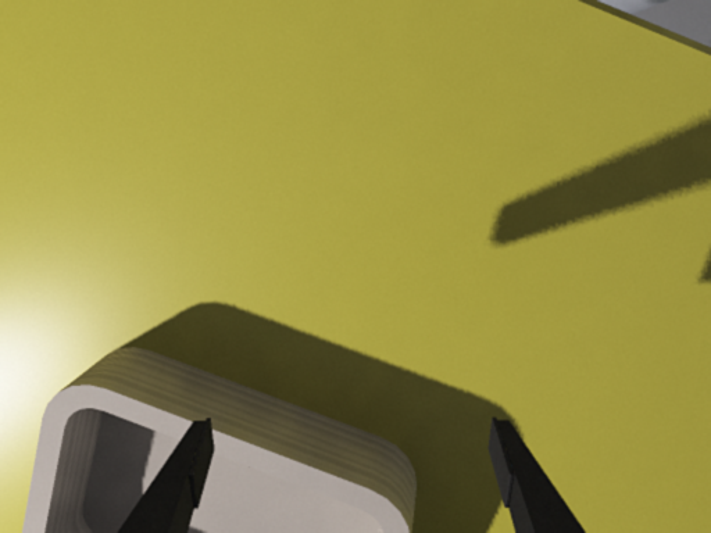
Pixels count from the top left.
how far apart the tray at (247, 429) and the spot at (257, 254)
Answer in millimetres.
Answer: 51 millimetres
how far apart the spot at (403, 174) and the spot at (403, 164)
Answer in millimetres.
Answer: 3 millimetres
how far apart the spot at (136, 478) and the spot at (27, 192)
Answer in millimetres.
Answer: 100 millimetres
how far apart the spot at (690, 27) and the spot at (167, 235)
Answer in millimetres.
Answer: 869 millimetres
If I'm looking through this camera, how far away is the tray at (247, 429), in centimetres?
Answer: 17.8 centimetres
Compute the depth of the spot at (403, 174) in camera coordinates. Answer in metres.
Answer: 0.171 metres
